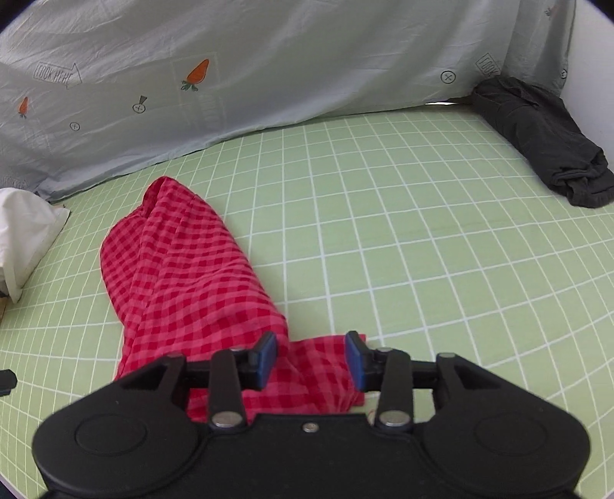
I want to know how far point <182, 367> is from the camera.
Depth: 3.2 in.
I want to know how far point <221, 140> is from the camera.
Depth: 19.4 in.
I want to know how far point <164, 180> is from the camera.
Depth: 12.9 in.
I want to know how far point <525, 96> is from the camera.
Depth: 12.6 in.
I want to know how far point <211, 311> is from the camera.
Depth: 7.7 in.
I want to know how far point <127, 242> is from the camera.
Depth: 11.7 in.
